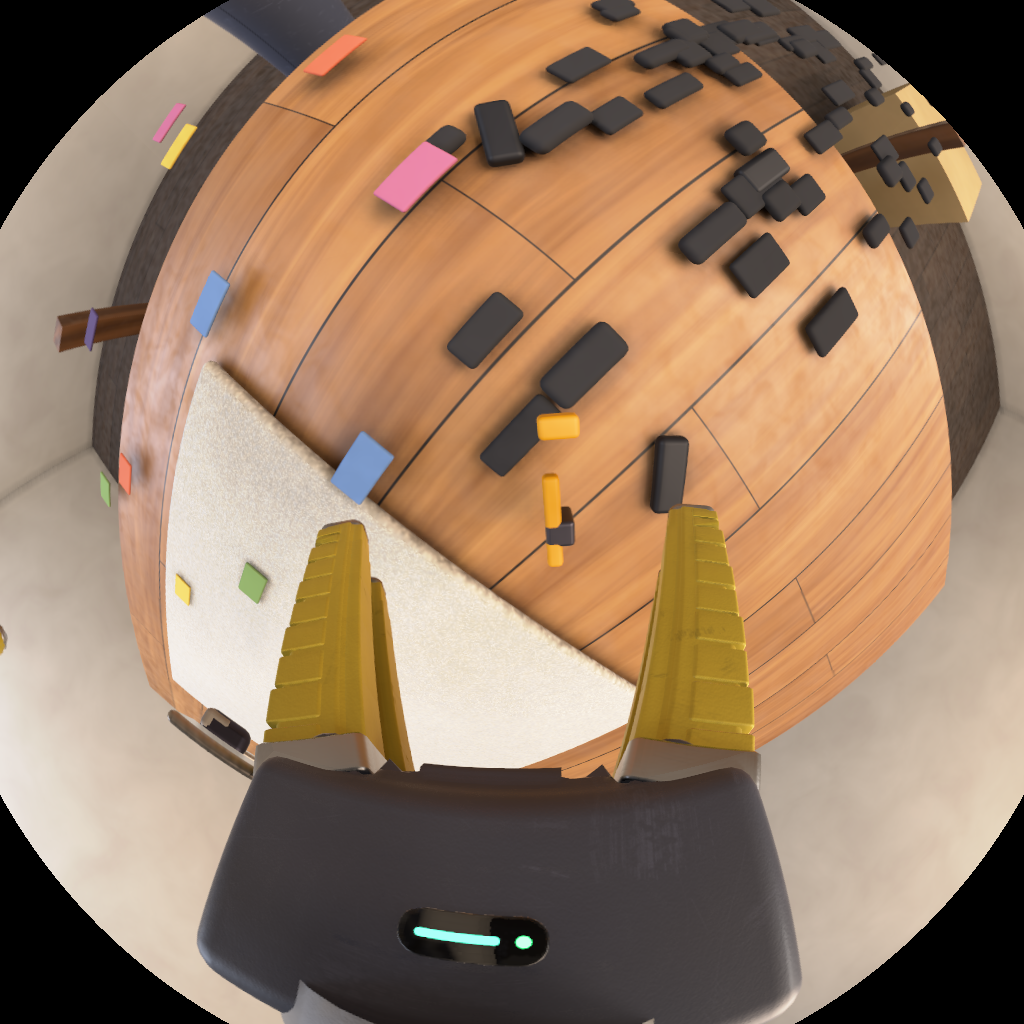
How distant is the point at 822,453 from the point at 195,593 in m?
0.717

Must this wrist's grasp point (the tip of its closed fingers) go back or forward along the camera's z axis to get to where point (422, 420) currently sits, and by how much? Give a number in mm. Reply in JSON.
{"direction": "forward", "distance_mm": 94}

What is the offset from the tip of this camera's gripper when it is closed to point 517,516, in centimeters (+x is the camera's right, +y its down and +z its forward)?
(0.3, -1.5, 12.5)

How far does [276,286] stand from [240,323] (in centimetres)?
4.8

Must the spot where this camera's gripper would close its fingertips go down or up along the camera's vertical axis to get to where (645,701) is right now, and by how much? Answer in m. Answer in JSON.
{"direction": "down", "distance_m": 0.018}

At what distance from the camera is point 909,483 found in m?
0.230

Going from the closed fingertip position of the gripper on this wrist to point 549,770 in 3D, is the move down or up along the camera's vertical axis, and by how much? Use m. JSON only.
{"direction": "down", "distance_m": 0.025}

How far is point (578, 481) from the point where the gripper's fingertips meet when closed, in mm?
127

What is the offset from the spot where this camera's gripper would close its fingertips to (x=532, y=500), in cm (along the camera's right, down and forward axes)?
(1.4, -2.7, 11.9)

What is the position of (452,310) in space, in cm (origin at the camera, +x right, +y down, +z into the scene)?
(-3.9, -13.3, 20.4)

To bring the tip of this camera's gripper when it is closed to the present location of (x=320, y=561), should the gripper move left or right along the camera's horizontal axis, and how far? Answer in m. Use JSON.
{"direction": "left", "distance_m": 0.068}

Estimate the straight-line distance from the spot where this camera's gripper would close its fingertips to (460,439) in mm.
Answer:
128

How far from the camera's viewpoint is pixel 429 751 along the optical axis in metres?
0.432

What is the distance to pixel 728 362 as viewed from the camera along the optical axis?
0.207 metres

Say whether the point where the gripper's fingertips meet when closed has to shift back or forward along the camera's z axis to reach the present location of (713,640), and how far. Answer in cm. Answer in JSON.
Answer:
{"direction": "back", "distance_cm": 7.8}

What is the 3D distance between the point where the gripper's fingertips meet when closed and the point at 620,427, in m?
0.141

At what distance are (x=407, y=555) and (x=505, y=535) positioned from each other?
0.079m

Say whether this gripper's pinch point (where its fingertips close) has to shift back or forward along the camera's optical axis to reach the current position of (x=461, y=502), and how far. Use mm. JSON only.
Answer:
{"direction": "forward", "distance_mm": 122}

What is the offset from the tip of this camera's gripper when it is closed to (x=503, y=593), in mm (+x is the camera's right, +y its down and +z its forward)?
(-9, 53, 160)

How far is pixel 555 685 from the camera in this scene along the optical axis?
336 mm
